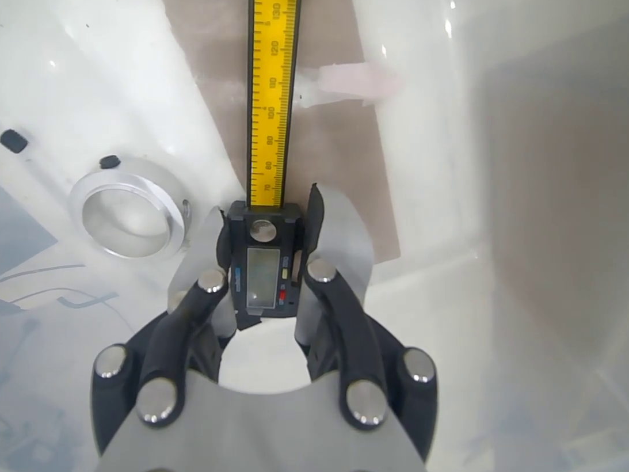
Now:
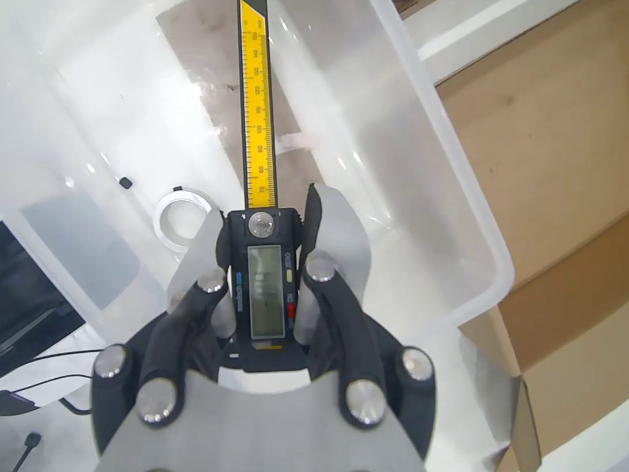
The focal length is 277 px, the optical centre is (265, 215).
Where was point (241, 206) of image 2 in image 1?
[238, 198]
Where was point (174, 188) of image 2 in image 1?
[104, 161]
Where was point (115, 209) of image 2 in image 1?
[8, 185]
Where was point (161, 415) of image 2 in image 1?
on the gripper
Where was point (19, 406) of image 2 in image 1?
[5, 310]
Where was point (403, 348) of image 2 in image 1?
on the gripper
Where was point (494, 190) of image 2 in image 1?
out of view
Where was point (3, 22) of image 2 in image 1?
out of view
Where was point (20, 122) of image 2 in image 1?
out of view
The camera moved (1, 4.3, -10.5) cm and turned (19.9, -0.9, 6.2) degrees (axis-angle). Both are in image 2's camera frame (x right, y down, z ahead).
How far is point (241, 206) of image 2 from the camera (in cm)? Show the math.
Same point in image 1: (238, 198)
Lens distortion: small
Corrected for the turn = (238, 198) rotated by (-19.9, 0.9, -6.2) degrees = (245, 299)
Parallax in y = 299 − 206 = 93 px
Pixels from centre = 299 − 215 = 84 px
Depth = (focal length × move down − pixels from centre × move ahead) / parallax = (277 × 4.3 − 84 × (-10.5)) / 93 = (1191.1 − (-882)) / 93 = 2073.1 / 93 = 22.3 cm
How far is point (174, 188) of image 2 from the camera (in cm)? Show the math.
Same point in image 1: (104, 161)
Lens distortion: small
Corrected for the turn = (104, 161) rotated by (-19.9, 0.9, -6.2) degrees = (110, 276)
Parallax in y = 276 − 188 = 88 px
Pixels from centre = 276 − 215 = 61 px
Depth = (focal length × move down − pixels from centre × move ahead) / parallax = (277 × 4.3 − 61 × (-10.5)) / 88 = (1191.1 − (-640.5)) / 88 = 1831.6 / 88 = 20.8 cm
